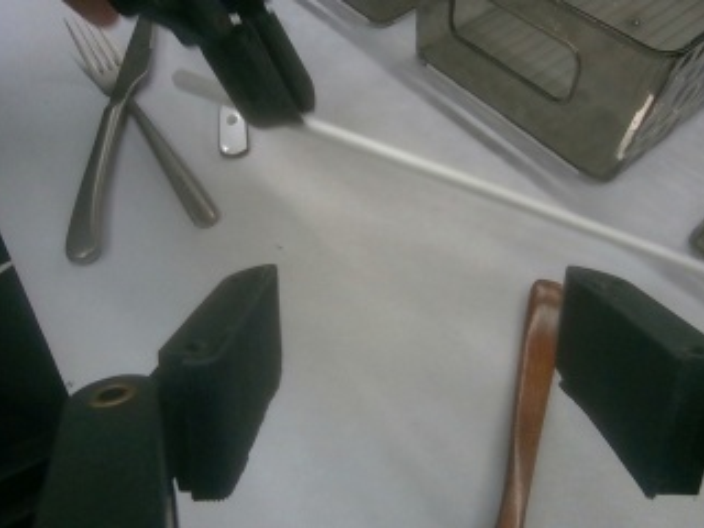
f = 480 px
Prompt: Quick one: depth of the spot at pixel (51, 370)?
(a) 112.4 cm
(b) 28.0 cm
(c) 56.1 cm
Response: b

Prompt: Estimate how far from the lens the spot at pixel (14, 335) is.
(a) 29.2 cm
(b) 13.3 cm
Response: a

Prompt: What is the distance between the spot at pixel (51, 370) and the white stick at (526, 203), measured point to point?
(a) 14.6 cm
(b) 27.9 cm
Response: b

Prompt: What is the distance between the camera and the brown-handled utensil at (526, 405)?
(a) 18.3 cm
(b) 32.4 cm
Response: a

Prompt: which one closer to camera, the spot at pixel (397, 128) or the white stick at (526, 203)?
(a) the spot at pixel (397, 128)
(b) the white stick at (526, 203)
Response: b

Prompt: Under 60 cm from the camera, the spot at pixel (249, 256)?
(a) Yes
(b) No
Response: a

